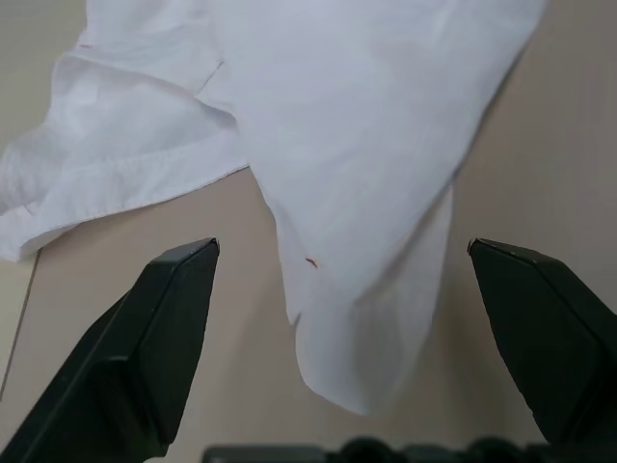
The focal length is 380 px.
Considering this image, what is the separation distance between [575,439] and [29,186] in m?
0.26

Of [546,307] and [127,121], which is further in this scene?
[127,121]

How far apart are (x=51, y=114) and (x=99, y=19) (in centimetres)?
9.6

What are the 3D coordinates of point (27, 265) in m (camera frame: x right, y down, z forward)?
(-0.156, 0.018, 0.212)

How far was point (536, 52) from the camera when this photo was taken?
14.2cm

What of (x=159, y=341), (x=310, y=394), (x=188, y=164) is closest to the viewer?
(x=159, y=341)

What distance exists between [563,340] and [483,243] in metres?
0.04

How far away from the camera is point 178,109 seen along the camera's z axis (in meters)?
0.20

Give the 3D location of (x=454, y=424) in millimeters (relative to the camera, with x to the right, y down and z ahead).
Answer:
(40, 51, 100)

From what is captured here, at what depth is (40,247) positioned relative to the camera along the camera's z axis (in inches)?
8.18

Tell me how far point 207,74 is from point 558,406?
0.654 ft

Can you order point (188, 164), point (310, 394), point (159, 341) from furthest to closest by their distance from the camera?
point (188, 164)
point (310, 394)
point (159, 341)

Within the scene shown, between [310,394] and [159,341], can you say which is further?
[310,394]

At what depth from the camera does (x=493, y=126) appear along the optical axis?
13.7 centimetres

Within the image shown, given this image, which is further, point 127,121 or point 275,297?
point 127,121

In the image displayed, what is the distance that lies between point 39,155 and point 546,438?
26.9cm

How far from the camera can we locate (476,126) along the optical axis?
14.1cm

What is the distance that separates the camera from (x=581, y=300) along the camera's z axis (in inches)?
2.63

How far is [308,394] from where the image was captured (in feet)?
0.39

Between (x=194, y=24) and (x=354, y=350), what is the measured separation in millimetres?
211

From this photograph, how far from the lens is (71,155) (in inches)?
8.35

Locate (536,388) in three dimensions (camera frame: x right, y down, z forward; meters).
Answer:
(0.046, 0.031, 0.074)

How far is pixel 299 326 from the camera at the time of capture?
129mm
